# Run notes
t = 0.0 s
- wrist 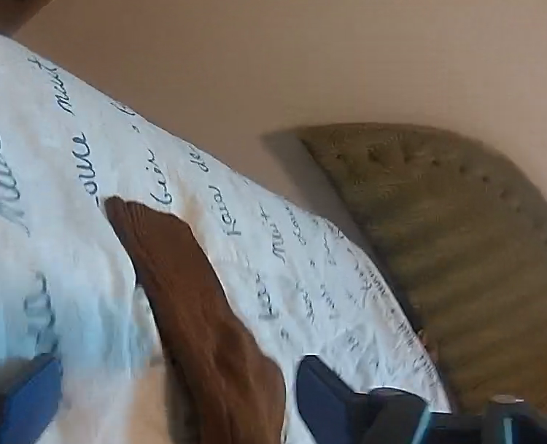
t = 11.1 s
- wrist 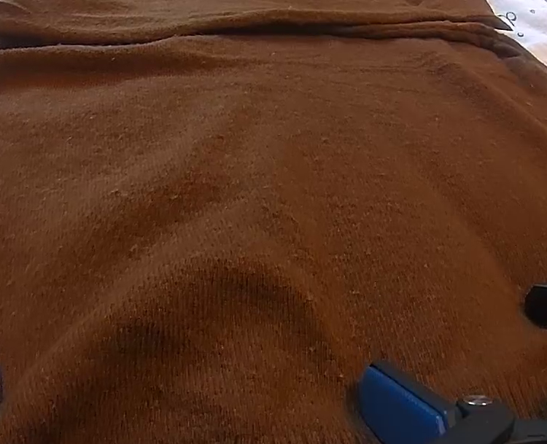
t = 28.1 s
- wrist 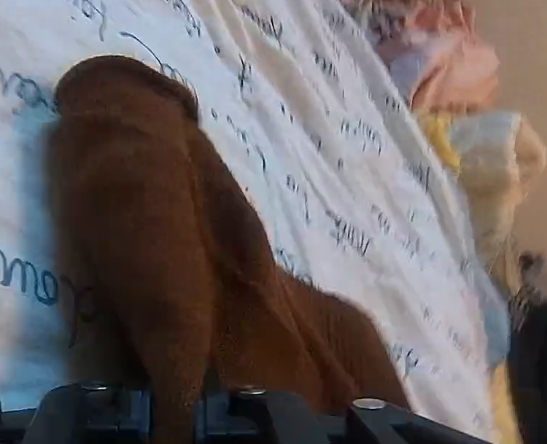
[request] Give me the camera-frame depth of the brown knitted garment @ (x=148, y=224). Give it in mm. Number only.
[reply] 136
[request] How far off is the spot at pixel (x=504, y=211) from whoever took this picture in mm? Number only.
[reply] 778
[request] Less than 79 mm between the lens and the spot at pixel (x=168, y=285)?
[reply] Nope
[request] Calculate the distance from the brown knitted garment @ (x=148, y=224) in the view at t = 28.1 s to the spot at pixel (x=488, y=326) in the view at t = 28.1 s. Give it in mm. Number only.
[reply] 548
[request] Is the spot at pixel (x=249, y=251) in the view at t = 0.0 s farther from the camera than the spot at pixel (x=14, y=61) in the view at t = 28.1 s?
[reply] Yep
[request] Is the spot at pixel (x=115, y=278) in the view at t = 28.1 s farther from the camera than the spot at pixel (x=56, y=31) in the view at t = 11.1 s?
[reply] Nope
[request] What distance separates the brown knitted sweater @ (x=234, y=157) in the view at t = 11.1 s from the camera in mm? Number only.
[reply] 212
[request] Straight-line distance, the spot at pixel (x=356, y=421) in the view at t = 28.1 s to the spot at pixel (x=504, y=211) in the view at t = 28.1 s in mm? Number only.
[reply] 767
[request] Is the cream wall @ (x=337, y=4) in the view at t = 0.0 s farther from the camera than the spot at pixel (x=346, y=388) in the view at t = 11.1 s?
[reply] Yep
